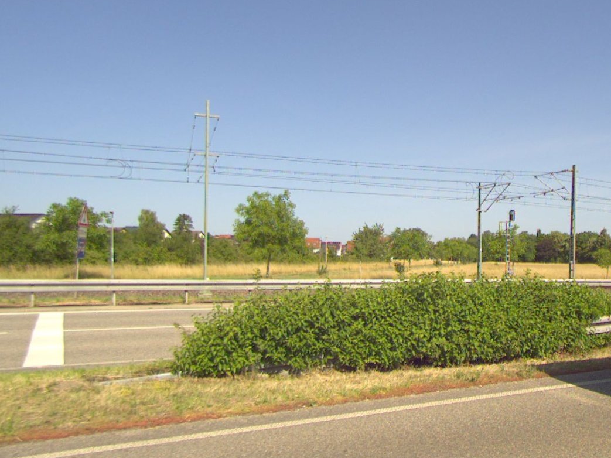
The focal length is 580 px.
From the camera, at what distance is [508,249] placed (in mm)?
51247

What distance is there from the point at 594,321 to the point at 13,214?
51.8 meters

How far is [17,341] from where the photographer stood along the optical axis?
10.6 meters

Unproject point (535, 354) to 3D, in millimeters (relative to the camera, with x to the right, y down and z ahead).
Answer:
(3578, 1879, 8535)

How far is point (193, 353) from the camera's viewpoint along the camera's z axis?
7349 mm

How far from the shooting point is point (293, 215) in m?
45.8

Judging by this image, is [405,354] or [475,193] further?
[475,193]

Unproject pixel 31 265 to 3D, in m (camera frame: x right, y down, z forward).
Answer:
(-22.06, 2.97, 50.81)

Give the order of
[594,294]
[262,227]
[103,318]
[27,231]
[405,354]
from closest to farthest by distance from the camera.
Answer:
1. [594,294]
2. [405,354]
3. [103,318]
4. [262,227]
5. [27,231]

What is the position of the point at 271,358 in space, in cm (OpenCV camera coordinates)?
(-44, 166, 777)

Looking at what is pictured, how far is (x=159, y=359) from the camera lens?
8.42 meters

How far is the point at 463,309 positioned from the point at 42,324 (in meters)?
8.66

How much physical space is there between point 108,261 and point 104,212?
1864 cm

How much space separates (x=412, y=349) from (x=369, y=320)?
796 millimetres

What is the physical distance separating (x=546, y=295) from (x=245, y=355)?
5.21m

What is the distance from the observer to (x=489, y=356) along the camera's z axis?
866 cm

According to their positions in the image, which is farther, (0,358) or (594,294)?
(0,358)

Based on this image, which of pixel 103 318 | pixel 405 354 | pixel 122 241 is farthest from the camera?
pixel 122 241

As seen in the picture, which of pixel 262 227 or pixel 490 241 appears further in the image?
pixel 490 241

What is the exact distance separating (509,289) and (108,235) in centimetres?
3534

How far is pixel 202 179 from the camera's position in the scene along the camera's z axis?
26.7 m

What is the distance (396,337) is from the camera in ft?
26.4

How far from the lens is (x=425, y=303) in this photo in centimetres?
838
